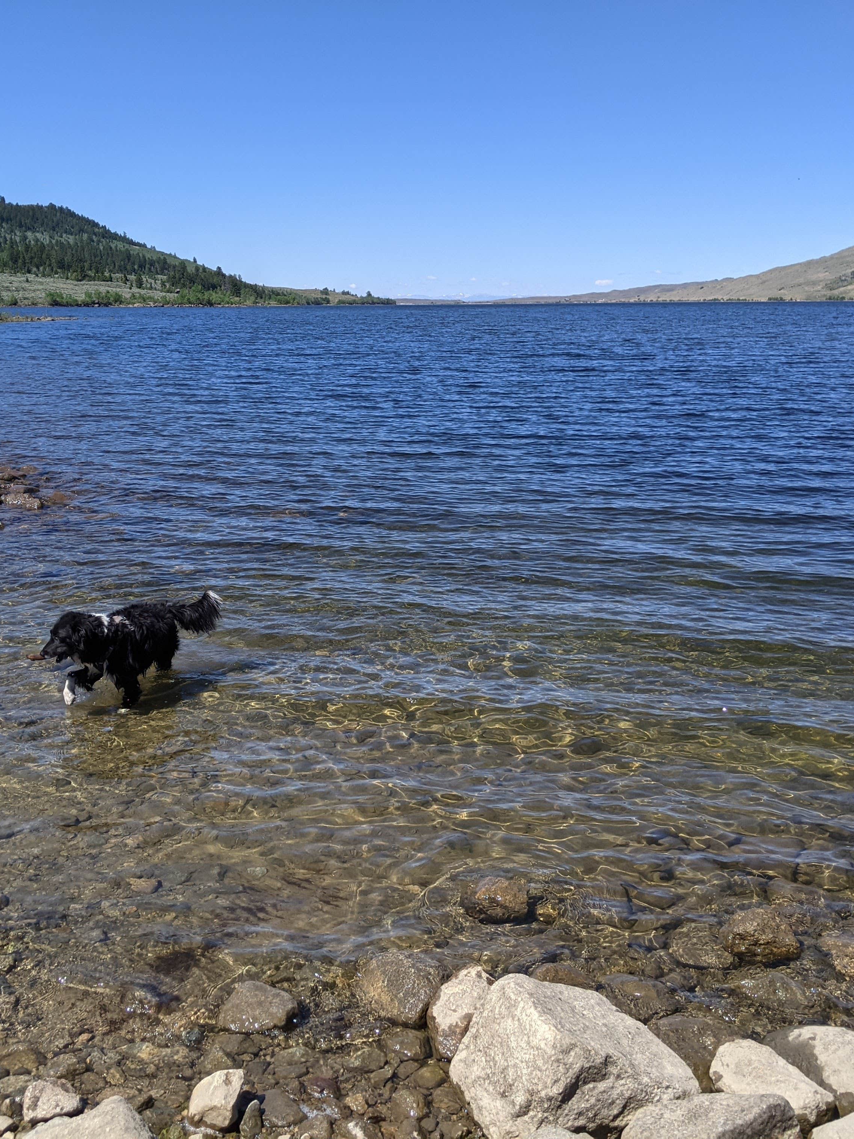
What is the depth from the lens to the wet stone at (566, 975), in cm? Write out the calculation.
Edges: (528, 971), (595, 983)
Actual span parallel to the image plane ≈ 38.0 cm
Span in the image = √((595 − 528)² + (983 − 971)²) = 68 px
Focal length ≈ 860 px
Distance = focal length × actual span ÷ span in the image = 860 × 38.0 ÷ 68 = 480.6 cm
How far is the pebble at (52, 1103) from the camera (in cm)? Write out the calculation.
Edges: (22, 1100), (82, 1101)
Actual span parallel to the image plane ≈ 25.9 cm
Span in the image = √((82 − 22)² + (1101 − 1100)²) = 60 px
Distance = focal length × actual span ÷ span in the image = 860 × 25.9 ÷ 60 = 371.2 cm
